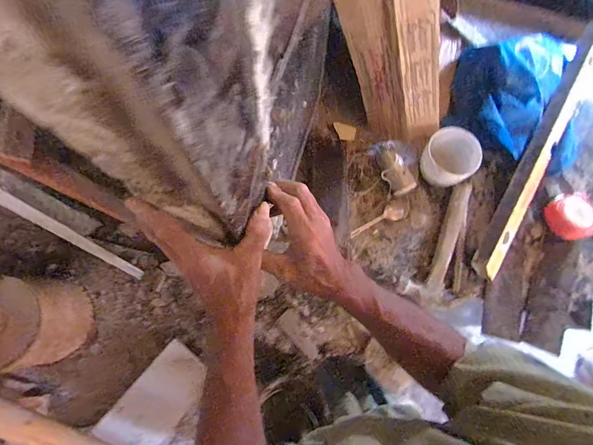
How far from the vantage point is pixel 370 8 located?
1.505ft

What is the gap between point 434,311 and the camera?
2.000 feet

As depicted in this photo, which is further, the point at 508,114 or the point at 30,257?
the point at 30,257

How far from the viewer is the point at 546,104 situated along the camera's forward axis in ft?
2.096

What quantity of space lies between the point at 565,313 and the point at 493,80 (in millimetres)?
454

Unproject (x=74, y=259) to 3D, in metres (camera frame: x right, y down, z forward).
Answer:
(-0.808, 0.133, 1.233)

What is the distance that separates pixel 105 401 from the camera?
1229 mm

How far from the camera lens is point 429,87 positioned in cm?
55.7

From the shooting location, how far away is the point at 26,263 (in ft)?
3.686

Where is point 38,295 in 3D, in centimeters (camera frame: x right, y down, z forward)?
(-87.9, 24.6, 115.3)

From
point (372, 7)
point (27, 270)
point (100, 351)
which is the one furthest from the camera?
point (100, 351)

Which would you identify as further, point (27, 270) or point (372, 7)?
point (27, 270)

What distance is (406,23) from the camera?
46.1 cm

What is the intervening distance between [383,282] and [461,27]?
0.608 metres

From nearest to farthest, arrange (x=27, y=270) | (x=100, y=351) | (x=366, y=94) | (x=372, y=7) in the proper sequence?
(x=372, y=7) → (x=366, y=94) → (x=27, y=270) → (x=100, y=351)

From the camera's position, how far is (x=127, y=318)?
129.0 centimetres

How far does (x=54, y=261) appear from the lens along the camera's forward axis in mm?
1195

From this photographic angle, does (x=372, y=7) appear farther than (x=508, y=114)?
No

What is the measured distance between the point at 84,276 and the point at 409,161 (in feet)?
3.941

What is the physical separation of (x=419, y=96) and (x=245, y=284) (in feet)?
1.459

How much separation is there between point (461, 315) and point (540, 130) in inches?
14.93

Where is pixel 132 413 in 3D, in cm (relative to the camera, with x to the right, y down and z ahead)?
(-59.6, 69.1, 123.7)

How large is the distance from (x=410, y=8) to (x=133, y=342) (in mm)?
1349
